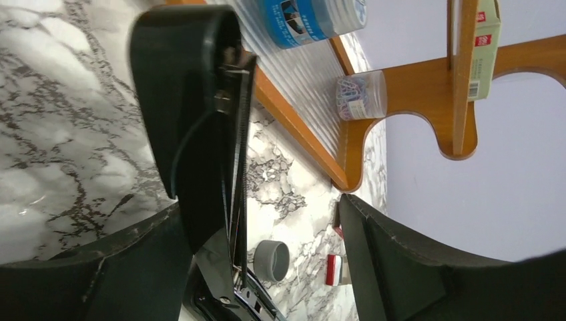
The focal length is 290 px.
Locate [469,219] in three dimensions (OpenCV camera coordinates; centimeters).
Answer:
(48.1, 14.4, 75.0)

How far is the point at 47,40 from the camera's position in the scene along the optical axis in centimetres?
11.4

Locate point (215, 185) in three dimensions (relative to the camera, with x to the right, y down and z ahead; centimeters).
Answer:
(-2.0, 0.6, 8.5)

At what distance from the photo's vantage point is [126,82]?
0.142 metres

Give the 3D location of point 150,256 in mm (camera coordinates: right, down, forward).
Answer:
(-42, 29, 90)

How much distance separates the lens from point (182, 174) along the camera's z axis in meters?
0.081

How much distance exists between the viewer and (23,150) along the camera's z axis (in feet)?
0.346

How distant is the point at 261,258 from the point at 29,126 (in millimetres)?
169

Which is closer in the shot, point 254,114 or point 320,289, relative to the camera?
point 254,114

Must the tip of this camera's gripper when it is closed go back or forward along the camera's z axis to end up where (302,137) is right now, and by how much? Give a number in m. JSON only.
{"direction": "forward", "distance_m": 0.114}

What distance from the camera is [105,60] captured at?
0.133 metres

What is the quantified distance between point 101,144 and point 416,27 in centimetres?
59.6

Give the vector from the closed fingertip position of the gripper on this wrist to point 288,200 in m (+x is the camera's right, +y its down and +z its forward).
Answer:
(0.010, 0.017, 0.139)

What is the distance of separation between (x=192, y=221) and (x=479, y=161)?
856 millimetres

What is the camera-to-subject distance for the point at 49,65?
11.4 cm

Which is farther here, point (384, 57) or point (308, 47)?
point (384, 57)

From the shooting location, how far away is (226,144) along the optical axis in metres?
0.074

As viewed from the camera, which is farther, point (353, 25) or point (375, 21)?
point (375, 21)

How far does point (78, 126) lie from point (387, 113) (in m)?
0.366

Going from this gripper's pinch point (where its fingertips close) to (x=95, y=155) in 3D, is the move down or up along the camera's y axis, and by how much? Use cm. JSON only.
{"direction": "up", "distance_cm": 2.2}

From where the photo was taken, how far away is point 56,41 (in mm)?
116

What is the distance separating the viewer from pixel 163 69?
0.198ft

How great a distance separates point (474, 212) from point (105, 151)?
853 millimetres

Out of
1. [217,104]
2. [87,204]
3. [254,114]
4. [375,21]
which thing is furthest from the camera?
[375,21]

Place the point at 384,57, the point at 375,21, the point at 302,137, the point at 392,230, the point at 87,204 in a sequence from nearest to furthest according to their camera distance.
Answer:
the point at 392,230
the point at 87,204
the point at 302,137
the point at 375,21
the point at 384,57

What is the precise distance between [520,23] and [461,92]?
1.497 feet

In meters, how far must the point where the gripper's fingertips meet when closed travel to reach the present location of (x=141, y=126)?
0.077
